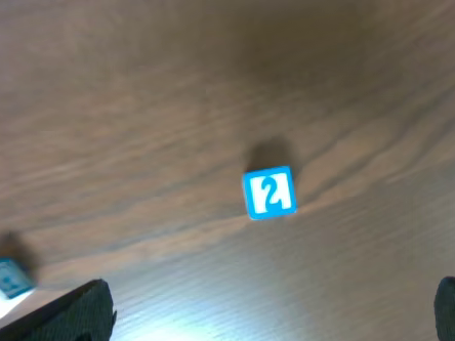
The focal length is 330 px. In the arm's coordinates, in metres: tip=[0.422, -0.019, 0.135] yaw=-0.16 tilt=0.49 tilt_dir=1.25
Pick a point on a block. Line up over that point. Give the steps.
Block: pixel (267, 184)
Where the gripper would land: (252, 242)
Gap right in the image ≈ 0.008 m
Gap up in the image ≈ 0.040 m
Image right, in the arm's axes = (cos(yaw), sin(yaw)) = (cos(-0.16), sin(-0.16)) = (0.987, -0.159)
Image up, in the arm's axes = (-sin(yaw), cos(yaw)) = (0.159, 0.987)
Move = gap right × image right + gap up × image up = 0.008 × (0.987, -0.159) + 0.040 × (0.159, 0.987) = (0.014, 0.038) m
New position = tip + move = (0.422, -0.019) + (0.014, 0.038) = (0.436, 0.019) m
Length of the move = √(0.014² + 0.038²) = 0.040 m
Lined up before moving (within 0.02 m)? 0.040 ≥ 0.02, so no
